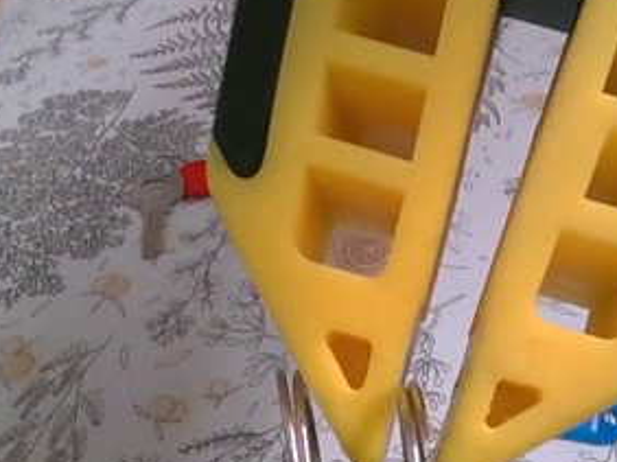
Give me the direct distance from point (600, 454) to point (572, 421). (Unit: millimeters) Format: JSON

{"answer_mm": 206}

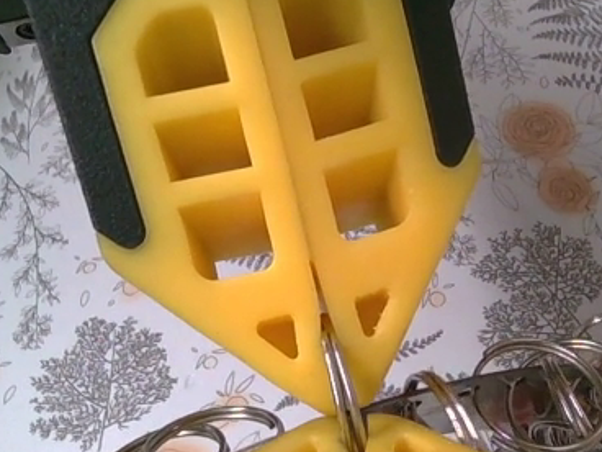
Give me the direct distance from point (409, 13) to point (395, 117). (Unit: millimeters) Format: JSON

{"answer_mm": 14}

